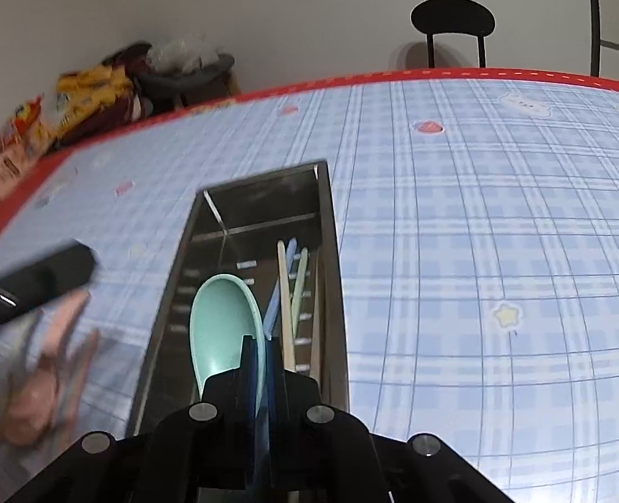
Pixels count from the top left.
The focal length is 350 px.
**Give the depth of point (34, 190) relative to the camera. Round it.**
52 cm

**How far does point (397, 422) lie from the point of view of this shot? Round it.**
14 cm

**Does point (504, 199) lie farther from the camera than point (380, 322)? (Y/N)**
Y

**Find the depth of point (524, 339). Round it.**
15 cm

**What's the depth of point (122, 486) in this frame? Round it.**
6 cm

